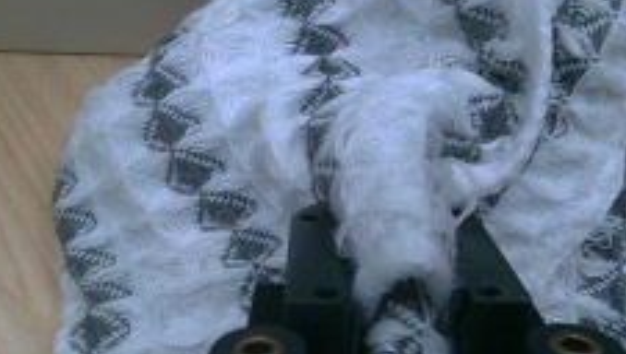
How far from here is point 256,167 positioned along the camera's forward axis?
0.112m

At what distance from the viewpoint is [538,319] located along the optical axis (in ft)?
0.246

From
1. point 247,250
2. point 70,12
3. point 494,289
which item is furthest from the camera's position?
point 70,12

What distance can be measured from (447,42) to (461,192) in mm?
33

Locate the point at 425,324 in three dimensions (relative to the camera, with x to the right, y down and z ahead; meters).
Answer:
(0.015, 0.020, 0.078)

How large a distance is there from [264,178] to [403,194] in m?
0.033

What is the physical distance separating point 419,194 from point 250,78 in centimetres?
4.9

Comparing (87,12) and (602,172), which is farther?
(87,12)

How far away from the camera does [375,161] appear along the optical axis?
92 millimetres

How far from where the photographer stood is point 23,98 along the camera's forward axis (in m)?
0.166

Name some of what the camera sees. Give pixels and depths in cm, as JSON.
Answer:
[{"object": "cloth", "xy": [297, 84], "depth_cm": 11.6}]

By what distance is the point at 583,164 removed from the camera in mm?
112

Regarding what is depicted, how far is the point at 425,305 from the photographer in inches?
3.16

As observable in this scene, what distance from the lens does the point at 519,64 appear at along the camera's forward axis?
10.6 centimetres

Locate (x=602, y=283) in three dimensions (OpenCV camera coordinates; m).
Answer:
(0.054, 0.020, 0.111)

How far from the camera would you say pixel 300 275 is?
0.080 m

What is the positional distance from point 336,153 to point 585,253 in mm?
53

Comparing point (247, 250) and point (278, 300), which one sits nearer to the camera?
point (278, 300)
